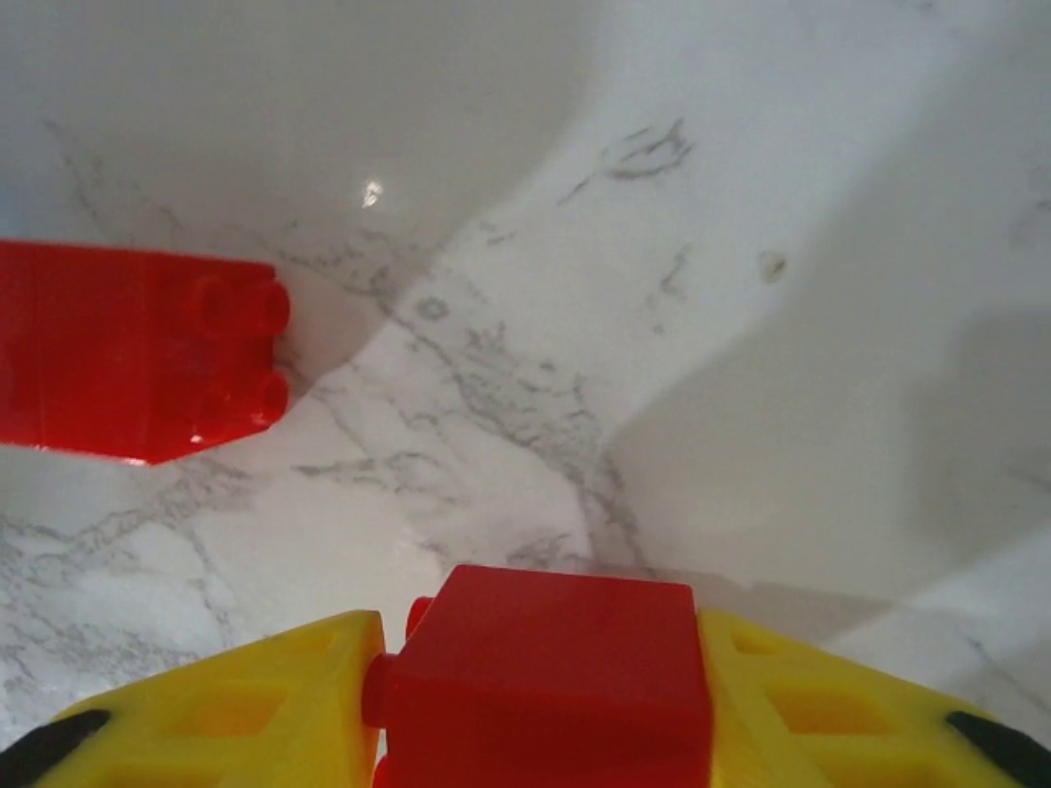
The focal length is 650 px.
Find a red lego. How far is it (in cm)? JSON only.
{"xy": [137, 360], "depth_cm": 9.2}
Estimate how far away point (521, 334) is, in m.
0.112
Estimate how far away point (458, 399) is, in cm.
11.6
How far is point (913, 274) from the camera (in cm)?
9.8
